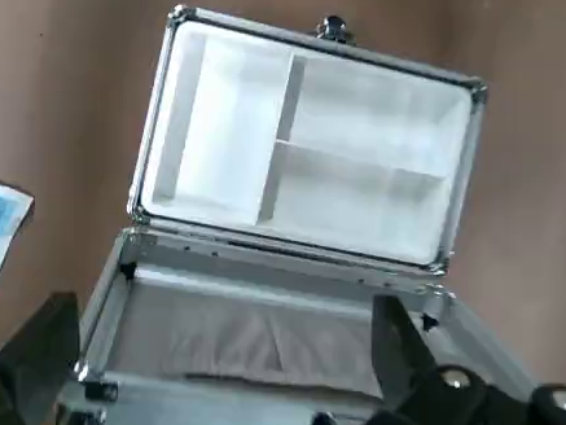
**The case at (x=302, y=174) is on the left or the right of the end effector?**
right

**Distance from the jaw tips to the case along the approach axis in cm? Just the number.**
25.6

